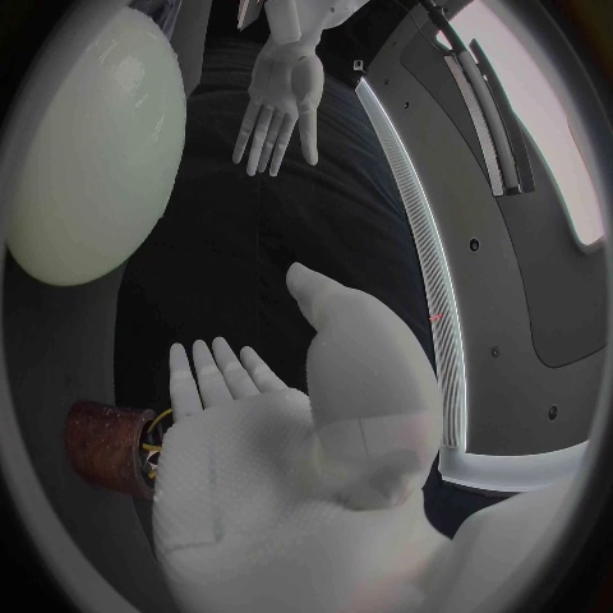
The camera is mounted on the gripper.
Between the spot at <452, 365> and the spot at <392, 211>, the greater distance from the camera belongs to the spot at <392, 211>.
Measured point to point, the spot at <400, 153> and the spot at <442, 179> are 517 mm apart.
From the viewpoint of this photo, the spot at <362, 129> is 1368 mm away.
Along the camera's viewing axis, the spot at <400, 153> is 1293 mm out.
